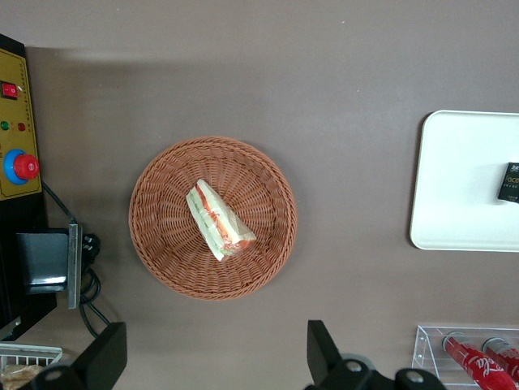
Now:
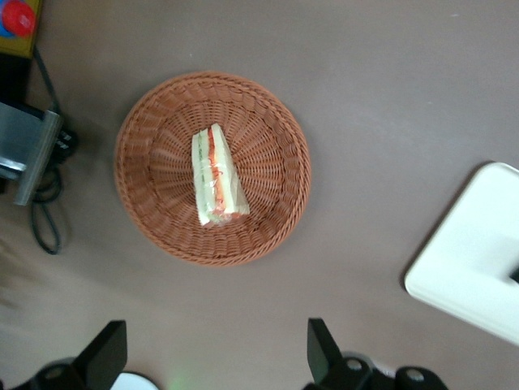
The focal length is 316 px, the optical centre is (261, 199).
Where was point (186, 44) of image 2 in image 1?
[153, 130]
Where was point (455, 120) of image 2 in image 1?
[384, 94]
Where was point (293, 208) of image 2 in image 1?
[287, 219]
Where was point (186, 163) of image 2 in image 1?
[189, 220]
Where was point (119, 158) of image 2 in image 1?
[136, 238]
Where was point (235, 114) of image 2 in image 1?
[211, 165]
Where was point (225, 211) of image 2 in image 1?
[233, 242]
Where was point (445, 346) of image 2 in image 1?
[477, 282]
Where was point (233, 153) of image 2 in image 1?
[223, 196]
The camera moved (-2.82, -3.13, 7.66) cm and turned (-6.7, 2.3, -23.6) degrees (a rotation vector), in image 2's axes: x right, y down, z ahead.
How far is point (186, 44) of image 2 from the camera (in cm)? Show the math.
Match in image 1: (153, 130)
Lens distortion: small
Corrected for the turn = (153, 130) rotated by (6.7, -2.3, 23.6) degrees = (181, 47)
Disparity in x = 181 - 186 = -5 px, too small to triangulate
Depth by eye ≈ 47.5 cm
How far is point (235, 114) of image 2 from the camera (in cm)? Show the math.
Match in image 1: (211, 165)
Lens distortion: small
Corrected for the turn = (211, 165) rotated by (6.7, -2.3, 23.6) degrees = (223, 107)
Disparity in x = 223 - 235 = -12 px
Pixels from centre = 223 - 261 = -38 px
Depth = (focal length * move right - pixels from centre * move ahead) / disparity = (316 * (-2.82) - (-38) * 7.66) / (-12) = (-891.12 - (-291.08)) / (-12) = -600.04 / (-12) = 50.0 cm
